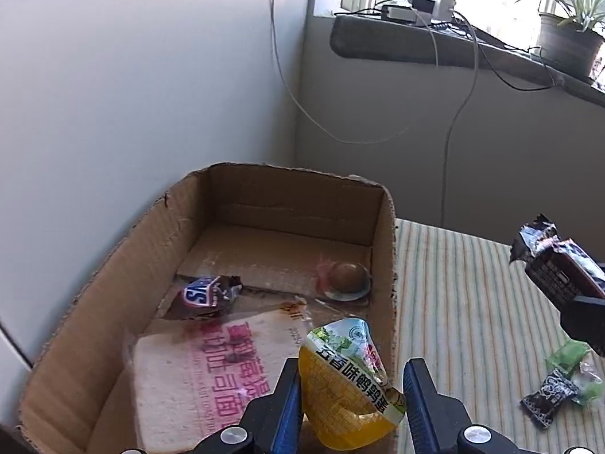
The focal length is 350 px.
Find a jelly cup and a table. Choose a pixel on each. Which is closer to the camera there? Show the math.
Jelly cup: at (348, 390), depth: about 10.3 cm
Table: at (477, 287), depth: about 29.9 cm
Depths: 10.3 < 29.9
Answer: jelly cup
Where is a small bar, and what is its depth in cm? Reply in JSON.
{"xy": [205, 293], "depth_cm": 19.0}
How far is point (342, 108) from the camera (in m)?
0.600
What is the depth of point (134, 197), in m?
0.214
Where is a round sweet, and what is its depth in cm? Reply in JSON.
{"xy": [345, 278], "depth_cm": 26.1}
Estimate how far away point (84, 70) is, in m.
0.125
